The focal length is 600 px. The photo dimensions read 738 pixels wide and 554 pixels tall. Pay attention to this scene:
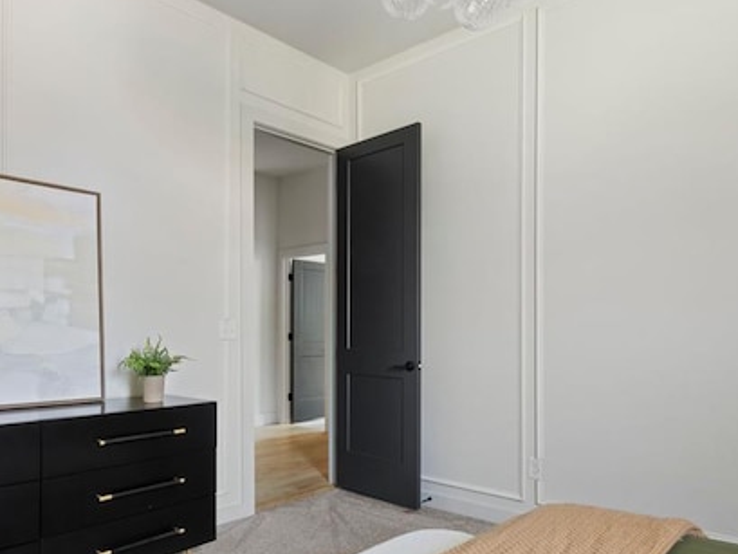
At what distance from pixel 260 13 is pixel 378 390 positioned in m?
2.48

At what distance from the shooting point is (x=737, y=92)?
2703 mm

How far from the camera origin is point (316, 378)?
739 centimetres

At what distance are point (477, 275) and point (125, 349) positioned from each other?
202cm

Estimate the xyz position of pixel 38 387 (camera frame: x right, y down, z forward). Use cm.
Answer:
(-148, 49, 270)

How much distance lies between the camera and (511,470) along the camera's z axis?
3.44 metres

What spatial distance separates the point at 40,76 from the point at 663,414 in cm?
337

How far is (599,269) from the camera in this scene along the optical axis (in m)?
3.11

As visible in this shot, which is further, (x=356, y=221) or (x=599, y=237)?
(x=356, y=221)

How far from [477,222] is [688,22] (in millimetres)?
1492

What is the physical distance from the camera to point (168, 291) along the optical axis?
3.29 m

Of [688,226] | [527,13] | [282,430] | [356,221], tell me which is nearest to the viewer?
[688,226]

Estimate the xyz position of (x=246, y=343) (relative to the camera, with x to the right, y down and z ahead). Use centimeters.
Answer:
(-75, 41, 370)

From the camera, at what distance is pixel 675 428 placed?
284 centimetres

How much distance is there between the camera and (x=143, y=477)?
2.62 metres

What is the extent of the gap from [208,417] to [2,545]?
0.94 m

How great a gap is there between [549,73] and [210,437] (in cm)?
266

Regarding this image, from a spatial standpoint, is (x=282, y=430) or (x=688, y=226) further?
(x=282, y=430)

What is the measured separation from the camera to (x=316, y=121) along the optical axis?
4.22m

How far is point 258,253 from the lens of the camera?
7.04 metres

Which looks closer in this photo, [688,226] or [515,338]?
[688,226]

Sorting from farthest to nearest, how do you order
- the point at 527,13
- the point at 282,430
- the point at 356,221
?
the point at 282,430
the point at 356,221
the point at 527,13

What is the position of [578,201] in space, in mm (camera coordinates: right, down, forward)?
(1131, -410, 3204)
